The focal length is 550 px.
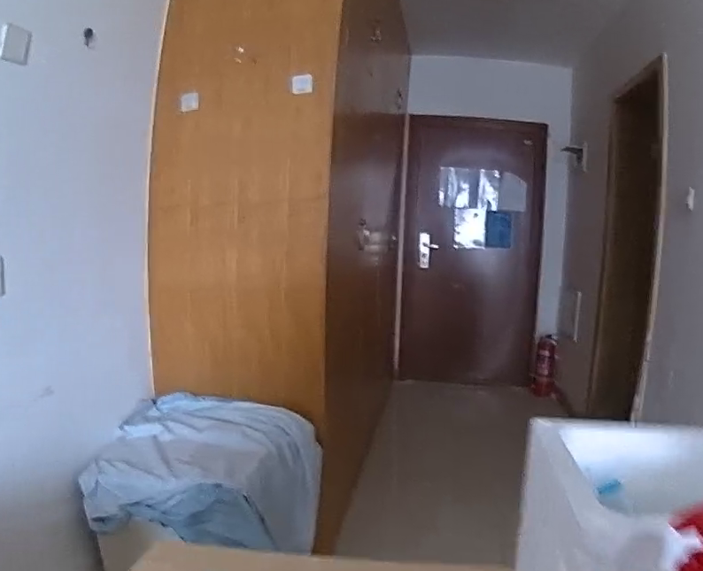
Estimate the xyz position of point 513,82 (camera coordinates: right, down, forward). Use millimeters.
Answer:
(1142, -1600, 3837)

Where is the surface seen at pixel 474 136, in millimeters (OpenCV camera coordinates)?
(861, -1141, 3914)

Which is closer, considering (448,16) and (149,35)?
(149,35)

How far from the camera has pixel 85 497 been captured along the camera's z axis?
1.19 meters

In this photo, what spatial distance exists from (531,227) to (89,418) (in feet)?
10.97

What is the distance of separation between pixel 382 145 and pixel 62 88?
177.2cm

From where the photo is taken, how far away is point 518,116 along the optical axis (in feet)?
12.63

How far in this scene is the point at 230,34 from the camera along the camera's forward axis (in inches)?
62.75

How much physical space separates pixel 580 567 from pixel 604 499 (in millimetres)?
148

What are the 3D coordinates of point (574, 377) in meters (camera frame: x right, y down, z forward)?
(1.429, 0.555, 3.271)

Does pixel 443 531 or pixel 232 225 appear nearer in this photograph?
pixel 232 225

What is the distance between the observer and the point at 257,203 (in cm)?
161.6

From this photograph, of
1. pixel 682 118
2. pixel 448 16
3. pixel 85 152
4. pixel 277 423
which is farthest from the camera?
pixel 448 16

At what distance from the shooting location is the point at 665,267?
1.99 metres

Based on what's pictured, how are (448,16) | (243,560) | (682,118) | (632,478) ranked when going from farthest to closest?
(448,16), (682,118), (243,560), (632,478)

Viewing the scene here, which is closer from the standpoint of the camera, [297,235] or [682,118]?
[297,235]

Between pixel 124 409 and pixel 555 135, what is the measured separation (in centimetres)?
348.5

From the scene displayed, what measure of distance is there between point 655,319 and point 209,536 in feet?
6.25

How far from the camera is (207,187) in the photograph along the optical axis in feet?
5.37

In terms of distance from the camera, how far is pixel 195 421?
4.993 feet

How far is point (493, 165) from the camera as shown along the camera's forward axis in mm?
3904

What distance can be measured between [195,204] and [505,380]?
3027 mm

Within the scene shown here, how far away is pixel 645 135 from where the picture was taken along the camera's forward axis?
2.60 metres
